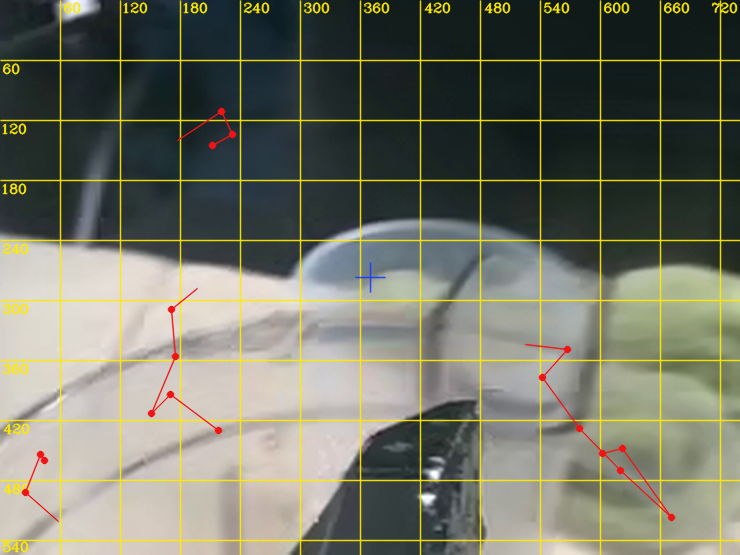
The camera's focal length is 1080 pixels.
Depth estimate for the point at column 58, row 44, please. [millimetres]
about 1029 millimeters

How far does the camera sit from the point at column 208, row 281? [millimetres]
about 535 millimeters

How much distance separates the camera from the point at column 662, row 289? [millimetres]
about 446 millimeters

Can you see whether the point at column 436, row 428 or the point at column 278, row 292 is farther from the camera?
the point at column 278, row 292

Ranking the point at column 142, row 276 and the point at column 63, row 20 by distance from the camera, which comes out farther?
the point at column 63, row 20

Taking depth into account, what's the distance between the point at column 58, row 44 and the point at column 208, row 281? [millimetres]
about 573 millimeters

